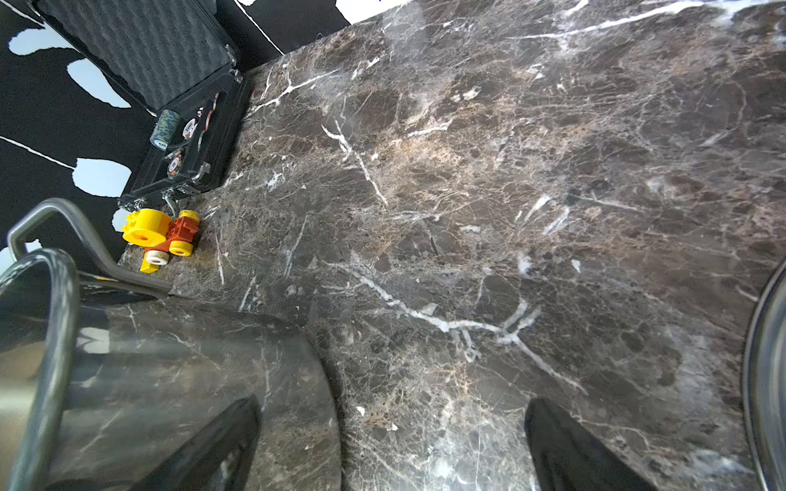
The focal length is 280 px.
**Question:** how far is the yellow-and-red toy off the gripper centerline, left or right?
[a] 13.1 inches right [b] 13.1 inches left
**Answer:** [b]

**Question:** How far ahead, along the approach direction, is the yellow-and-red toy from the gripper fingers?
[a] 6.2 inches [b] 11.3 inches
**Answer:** [b]

